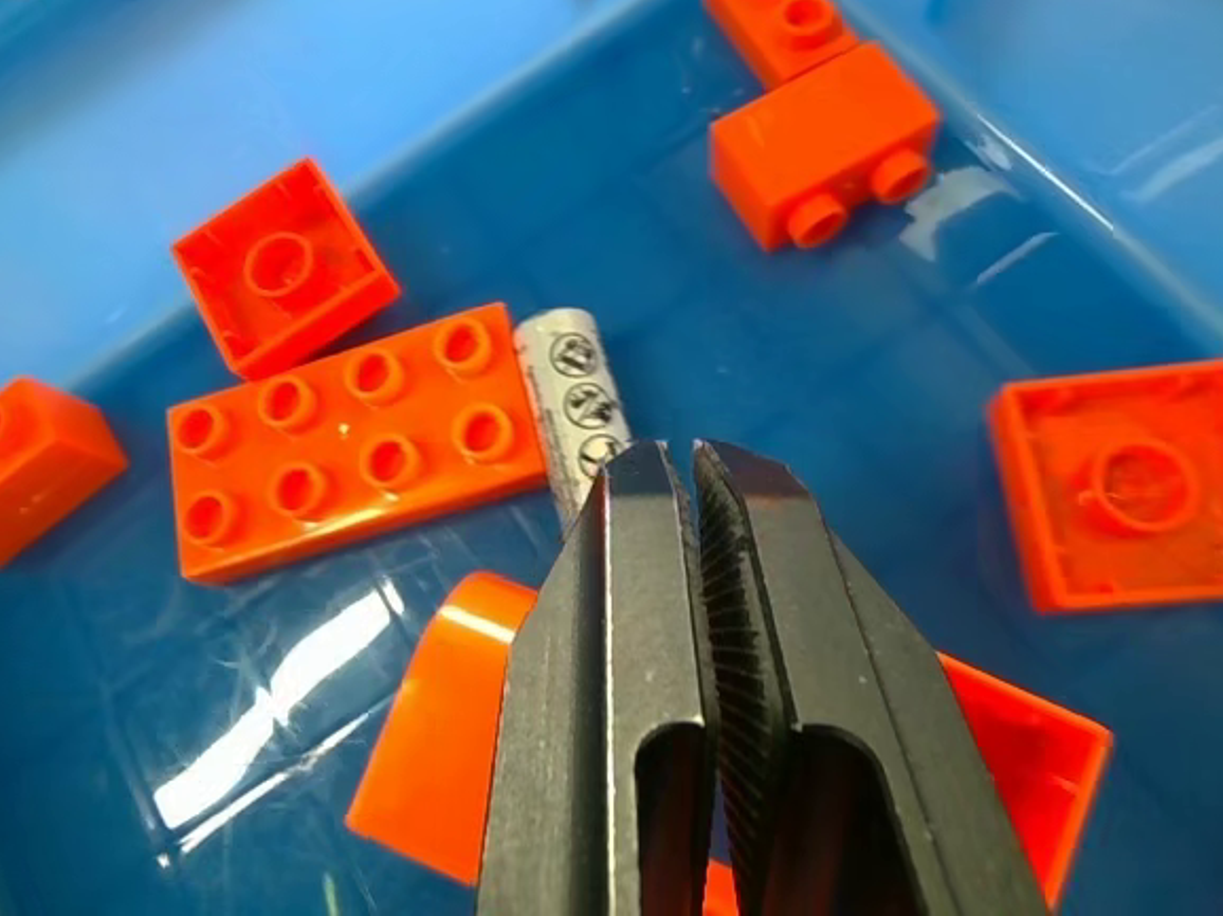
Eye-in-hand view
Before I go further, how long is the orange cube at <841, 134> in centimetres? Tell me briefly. Estimated 3.5 centimeters.
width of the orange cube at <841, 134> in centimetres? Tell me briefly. Approximately 2.3 centimeters.
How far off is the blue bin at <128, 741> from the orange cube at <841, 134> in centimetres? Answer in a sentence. It comes to 15.5 centimeters.
